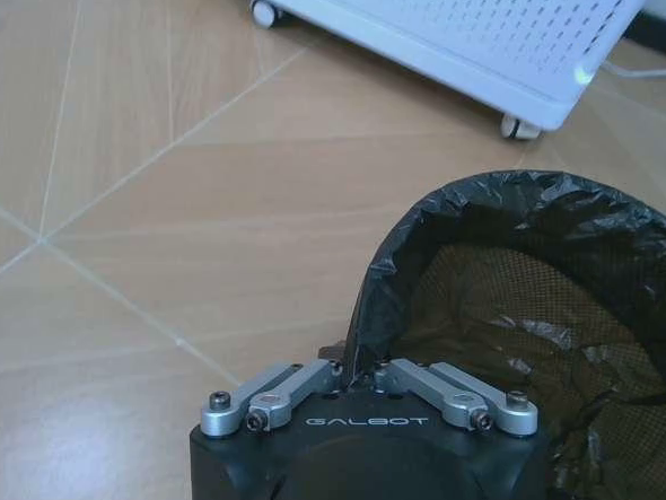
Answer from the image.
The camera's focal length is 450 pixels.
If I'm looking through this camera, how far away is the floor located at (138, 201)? 51.1 cm
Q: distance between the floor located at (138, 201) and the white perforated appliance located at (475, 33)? 47.6 cm
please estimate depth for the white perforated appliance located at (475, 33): 58.2 cm
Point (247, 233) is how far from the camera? 50.4 cm
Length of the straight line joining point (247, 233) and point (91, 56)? 40.2 cm
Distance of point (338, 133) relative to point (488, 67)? 22.2 cm
